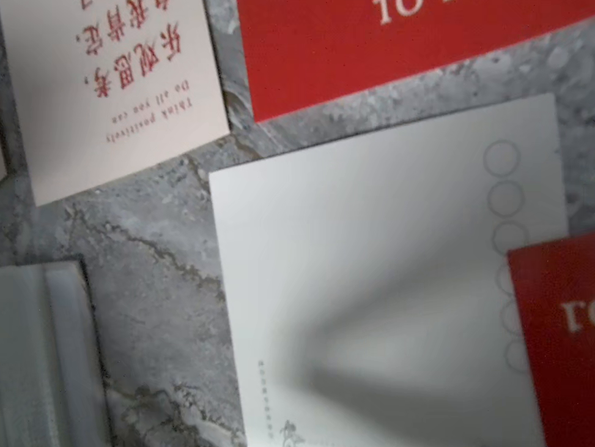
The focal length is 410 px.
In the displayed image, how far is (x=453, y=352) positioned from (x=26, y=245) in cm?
17.3

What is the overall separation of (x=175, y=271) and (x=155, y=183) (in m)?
0.03

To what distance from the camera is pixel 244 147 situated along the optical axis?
0.400 ft

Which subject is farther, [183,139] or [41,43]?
[41,43]

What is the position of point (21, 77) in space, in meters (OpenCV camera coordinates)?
(-0.102, -0.050, 0.171)

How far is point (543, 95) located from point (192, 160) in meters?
0.10

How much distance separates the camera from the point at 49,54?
0.16m

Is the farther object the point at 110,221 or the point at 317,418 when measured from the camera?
the point at 110,221

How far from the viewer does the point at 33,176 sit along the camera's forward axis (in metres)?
0.17

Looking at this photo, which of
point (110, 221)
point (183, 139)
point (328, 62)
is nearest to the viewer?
point (328, 62)

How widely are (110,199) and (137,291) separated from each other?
0.103 feet

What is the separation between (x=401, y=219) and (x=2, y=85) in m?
0.17

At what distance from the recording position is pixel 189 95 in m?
0.13

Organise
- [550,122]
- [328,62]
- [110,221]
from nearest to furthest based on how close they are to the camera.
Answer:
[550,122]
[328,62]
[110,221]

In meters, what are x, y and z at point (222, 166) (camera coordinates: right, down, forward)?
(-0.021, -0.015, 0.127)

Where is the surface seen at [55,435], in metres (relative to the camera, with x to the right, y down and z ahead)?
(-0.096, 0.080, 0.174)

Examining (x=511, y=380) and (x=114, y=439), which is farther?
(x=114, y=439)

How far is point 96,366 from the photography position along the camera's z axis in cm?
16.5

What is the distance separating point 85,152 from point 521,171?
142mm

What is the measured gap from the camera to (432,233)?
9.5 centimetres

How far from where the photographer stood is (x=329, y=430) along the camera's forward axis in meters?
0.11

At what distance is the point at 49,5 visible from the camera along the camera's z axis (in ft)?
0.53

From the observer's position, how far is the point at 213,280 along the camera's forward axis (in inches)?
5.16
